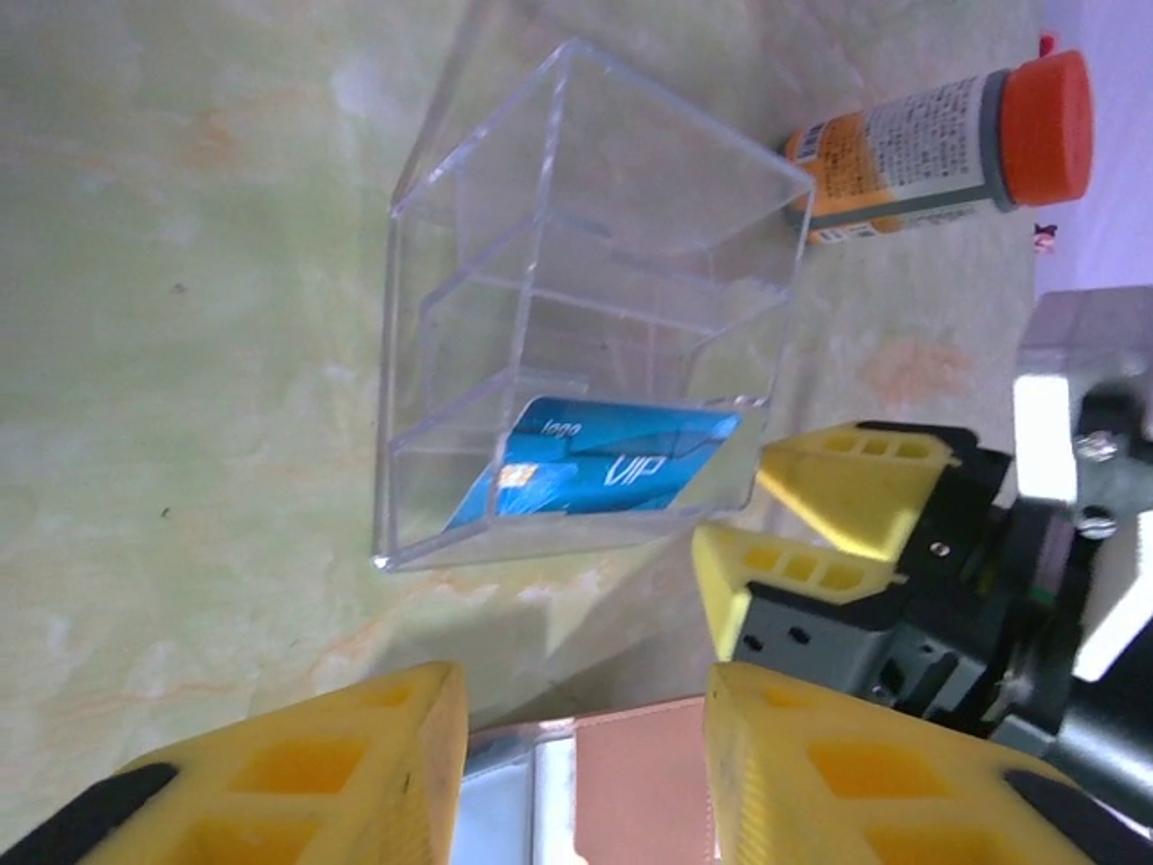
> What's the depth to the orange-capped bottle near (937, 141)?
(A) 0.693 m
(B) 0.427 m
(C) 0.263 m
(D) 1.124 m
(C) 0.263 m
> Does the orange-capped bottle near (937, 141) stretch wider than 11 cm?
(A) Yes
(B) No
(B) No
